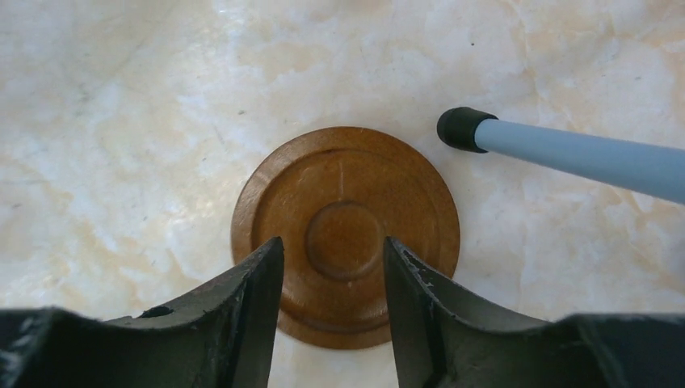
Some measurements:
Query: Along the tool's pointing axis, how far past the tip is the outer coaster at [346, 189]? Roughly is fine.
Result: 3 centimeters
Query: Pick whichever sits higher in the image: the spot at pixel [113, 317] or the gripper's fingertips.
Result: the gripper's fingertips
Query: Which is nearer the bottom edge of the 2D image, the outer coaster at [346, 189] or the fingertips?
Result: the fingertips
